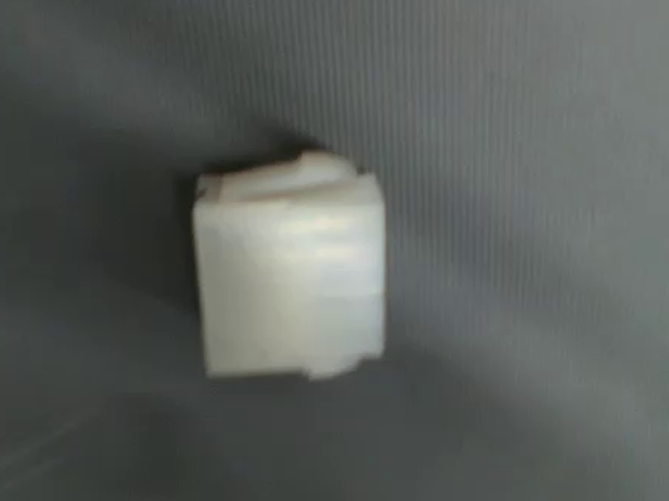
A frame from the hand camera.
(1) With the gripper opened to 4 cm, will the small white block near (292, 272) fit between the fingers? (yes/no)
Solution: yes
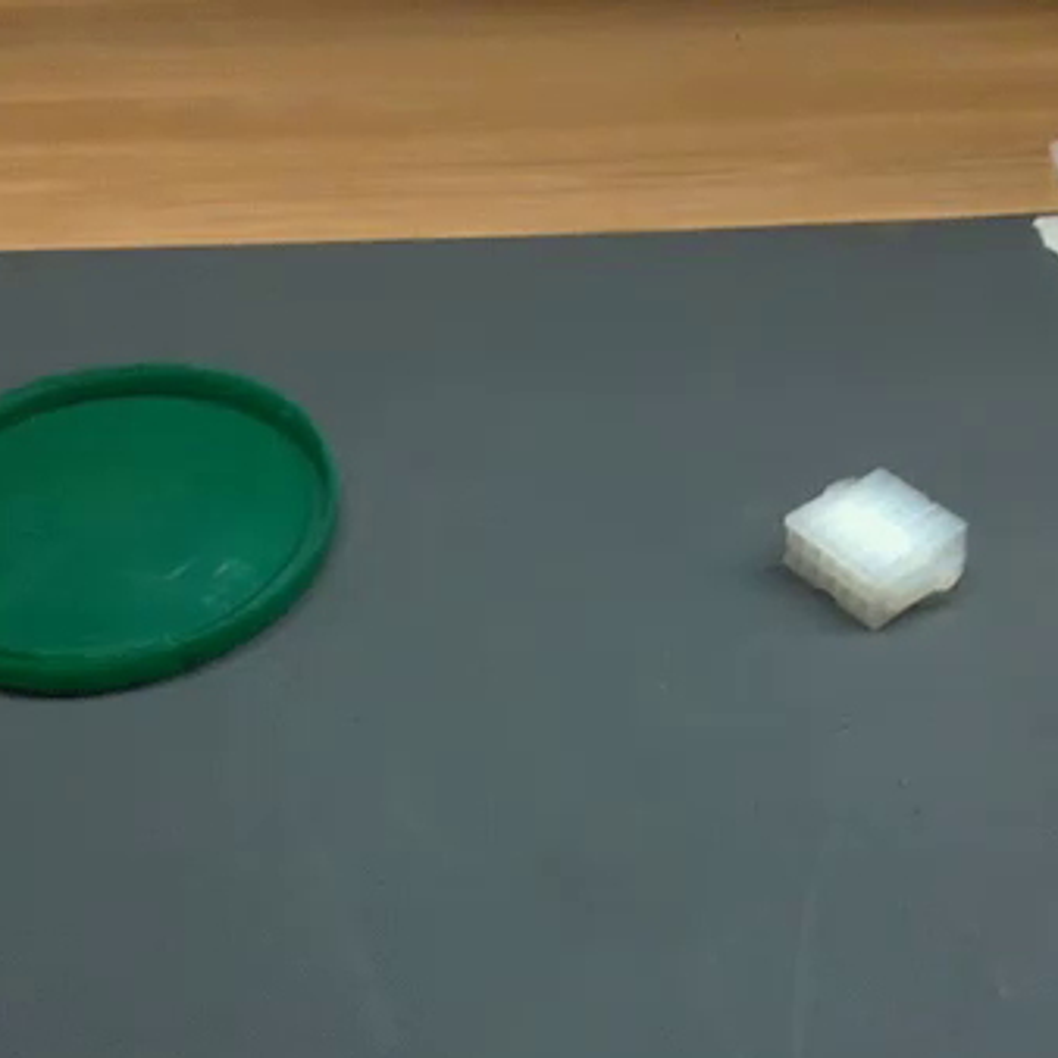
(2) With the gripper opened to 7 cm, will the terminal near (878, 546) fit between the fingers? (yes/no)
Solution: yes
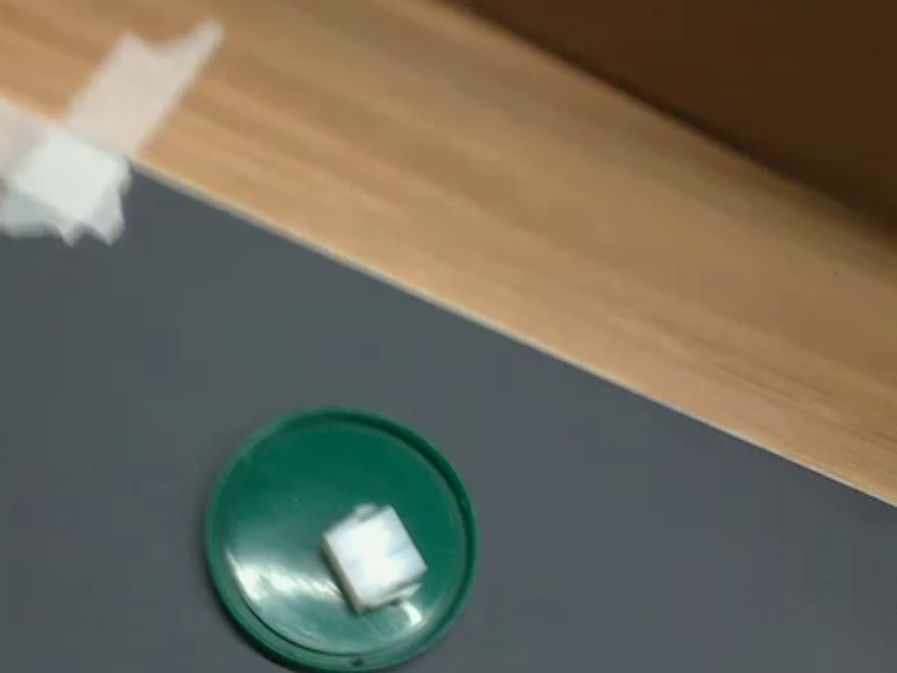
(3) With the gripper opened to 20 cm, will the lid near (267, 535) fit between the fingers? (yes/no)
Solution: yes
